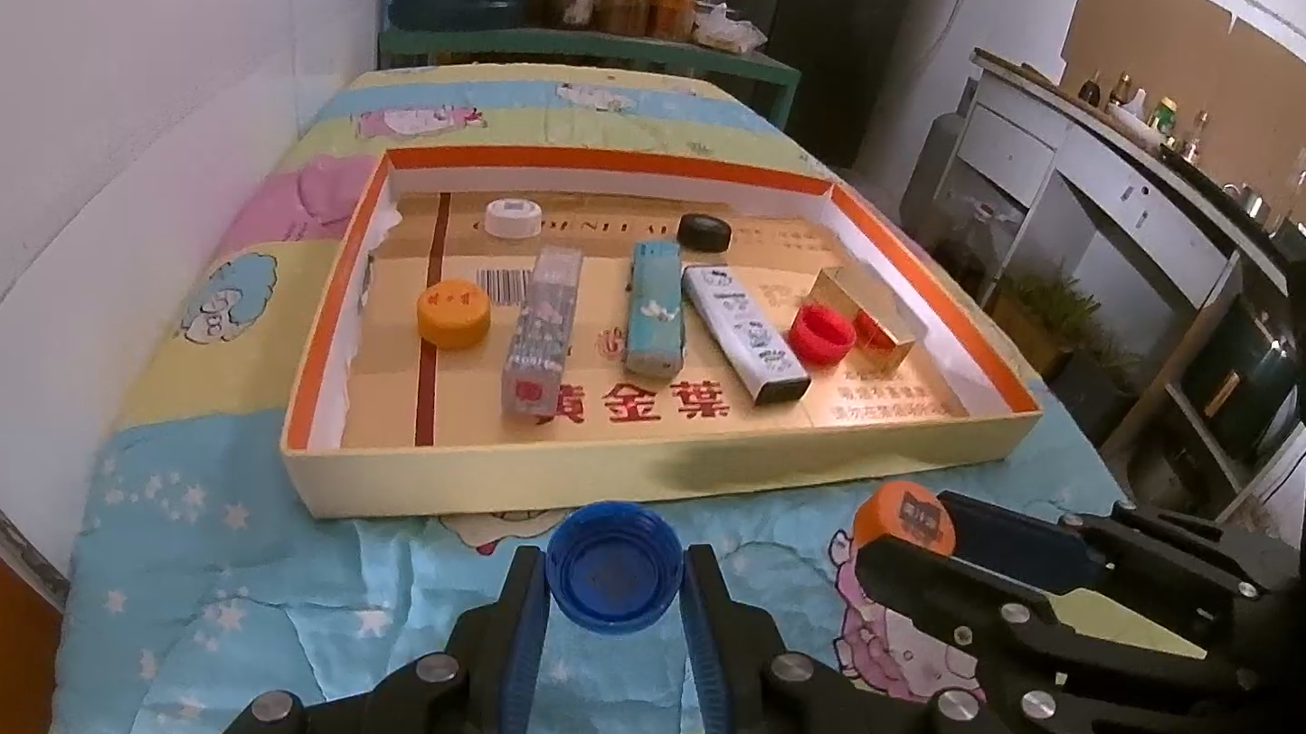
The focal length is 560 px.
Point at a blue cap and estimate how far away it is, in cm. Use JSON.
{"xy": [615, 559], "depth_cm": 12.5}
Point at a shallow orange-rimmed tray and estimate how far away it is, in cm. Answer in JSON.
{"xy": [394, 428], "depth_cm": 18.1}
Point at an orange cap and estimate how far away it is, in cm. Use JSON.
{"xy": [454, 311], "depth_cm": 20.5}
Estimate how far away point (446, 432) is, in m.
0.183
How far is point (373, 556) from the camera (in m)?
0.146
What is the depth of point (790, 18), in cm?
155.4
